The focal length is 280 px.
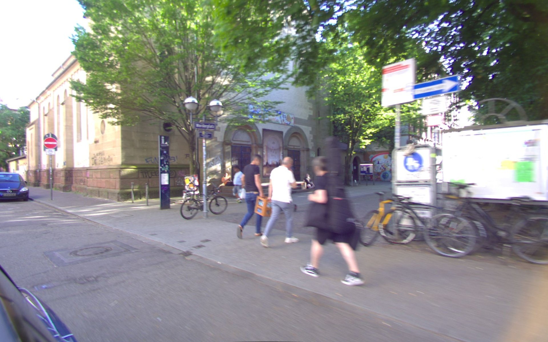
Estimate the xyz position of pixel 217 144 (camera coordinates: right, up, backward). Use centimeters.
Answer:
(-313, 149, -1692)

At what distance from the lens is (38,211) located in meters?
10.4

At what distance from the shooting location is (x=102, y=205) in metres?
11.7

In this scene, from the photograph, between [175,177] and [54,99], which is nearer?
[175,177]

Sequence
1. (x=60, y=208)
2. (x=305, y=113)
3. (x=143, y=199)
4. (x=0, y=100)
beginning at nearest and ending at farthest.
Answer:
1. (x=60, y=208)
2. (x=143, y=199)
3. (x=305, y=113)
4. (x=0, y=100)

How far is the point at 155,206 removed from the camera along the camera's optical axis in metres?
11.3

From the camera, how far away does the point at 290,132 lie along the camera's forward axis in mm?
22066

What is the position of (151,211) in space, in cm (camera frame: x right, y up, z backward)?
(-418, -140, -1003)

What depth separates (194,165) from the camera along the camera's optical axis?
13.4 meters

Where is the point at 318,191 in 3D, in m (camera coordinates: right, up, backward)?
(0.63, -0.26, -3.64)

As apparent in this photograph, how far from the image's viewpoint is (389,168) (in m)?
32.8

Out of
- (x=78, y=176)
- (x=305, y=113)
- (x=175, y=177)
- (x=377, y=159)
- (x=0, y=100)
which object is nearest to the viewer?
(x=175, y=177)

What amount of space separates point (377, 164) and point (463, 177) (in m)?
30.6

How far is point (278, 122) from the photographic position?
69.0 ft

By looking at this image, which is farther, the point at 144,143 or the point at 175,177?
the point at 175,177

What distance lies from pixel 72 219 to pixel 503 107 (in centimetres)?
1088

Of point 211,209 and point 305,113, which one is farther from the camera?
point 305,113

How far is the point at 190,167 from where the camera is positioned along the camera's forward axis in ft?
54.0

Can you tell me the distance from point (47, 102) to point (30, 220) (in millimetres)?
24865

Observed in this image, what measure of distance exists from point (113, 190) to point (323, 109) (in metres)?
19.8

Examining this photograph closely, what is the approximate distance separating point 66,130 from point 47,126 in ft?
20.9

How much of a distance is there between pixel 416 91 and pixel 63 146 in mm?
23734

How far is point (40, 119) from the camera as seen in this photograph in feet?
96.0
